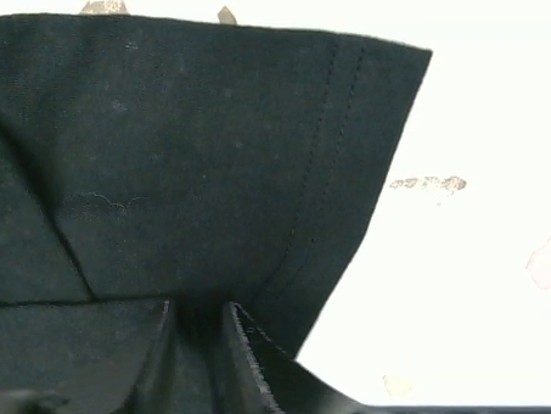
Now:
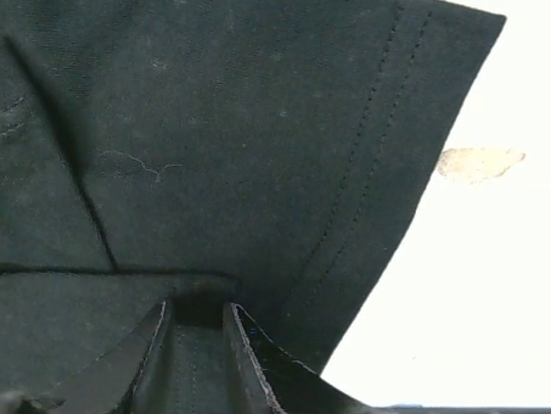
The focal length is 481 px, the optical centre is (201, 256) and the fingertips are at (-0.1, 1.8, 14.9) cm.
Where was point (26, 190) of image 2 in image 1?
[2, 230]
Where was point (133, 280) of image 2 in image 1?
[110, 308]
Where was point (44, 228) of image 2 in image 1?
[22, 265]
